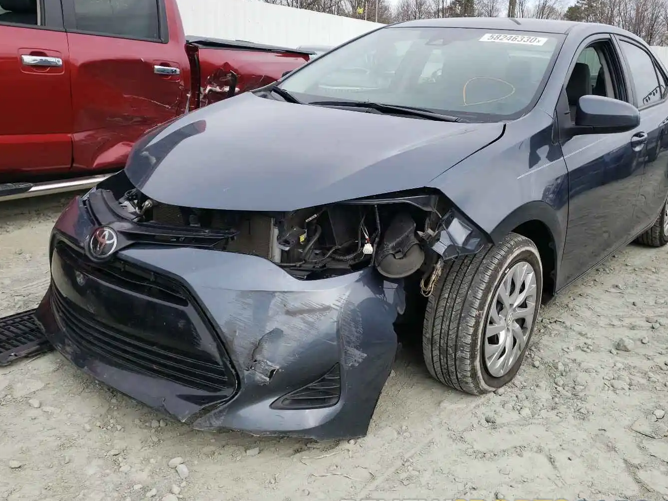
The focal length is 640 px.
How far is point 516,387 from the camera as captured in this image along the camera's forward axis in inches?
113

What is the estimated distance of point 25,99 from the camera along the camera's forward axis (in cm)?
414

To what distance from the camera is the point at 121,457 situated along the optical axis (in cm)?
229

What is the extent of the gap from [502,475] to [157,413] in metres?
1.30

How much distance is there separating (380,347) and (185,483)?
0.80 meters

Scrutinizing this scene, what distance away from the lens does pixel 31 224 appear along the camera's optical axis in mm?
4734

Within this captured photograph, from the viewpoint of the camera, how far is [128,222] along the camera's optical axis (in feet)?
7.78

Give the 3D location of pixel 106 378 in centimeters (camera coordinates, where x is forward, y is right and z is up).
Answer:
(234, -82, -46)

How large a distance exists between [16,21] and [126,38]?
0.74m

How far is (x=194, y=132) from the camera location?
2.80 m

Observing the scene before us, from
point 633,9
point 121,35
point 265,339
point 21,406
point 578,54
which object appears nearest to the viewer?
point 265,339

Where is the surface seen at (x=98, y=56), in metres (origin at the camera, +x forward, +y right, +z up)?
(4.47, -1.62, 1.34)

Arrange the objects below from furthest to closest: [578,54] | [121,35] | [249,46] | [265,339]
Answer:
[249,46]
[121,35]
[578,54]
[265,339]

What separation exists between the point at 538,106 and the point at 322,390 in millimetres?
1618

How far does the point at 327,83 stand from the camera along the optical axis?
3.43 meters

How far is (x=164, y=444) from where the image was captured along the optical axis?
237 centimetres

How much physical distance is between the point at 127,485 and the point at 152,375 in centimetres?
37

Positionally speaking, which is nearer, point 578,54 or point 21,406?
point 21,406

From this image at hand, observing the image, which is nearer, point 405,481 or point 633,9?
point 405,481

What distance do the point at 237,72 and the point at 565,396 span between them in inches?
152

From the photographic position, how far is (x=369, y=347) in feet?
7.23

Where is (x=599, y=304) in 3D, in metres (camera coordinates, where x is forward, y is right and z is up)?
(3.88, 1.62, -0.33)

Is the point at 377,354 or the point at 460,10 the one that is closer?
the point at 377,354
